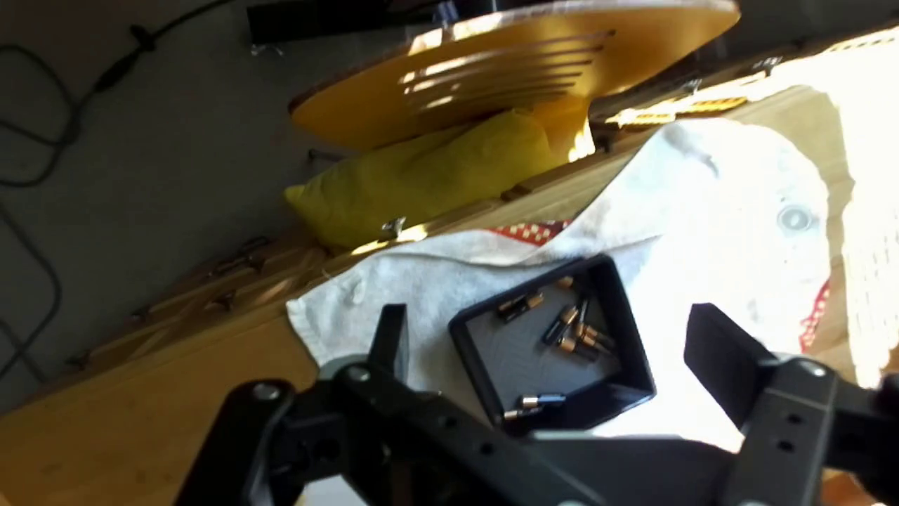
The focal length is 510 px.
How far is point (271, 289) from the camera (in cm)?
57.8
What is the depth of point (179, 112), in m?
1.150
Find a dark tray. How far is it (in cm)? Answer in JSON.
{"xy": [516, 367], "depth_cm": 54.8}
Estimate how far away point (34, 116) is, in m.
1.124
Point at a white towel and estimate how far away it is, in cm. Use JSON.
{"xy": [706, 218], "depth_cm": 52.5}
